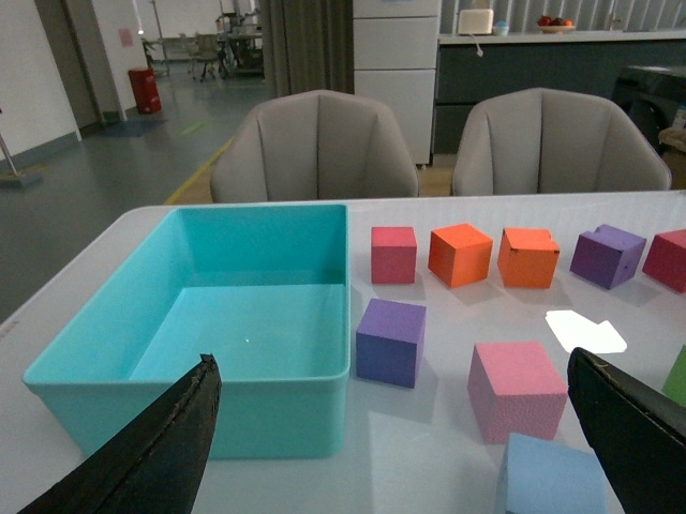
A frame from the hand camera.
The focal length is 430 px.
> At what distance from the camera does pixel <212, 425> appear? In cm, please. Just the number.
9.5
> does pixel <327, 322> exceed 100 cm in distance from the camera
no
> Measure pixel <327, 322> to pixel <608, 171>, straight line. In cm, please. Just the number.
81.1
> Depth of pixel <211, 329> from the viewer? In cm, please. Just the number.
50.7
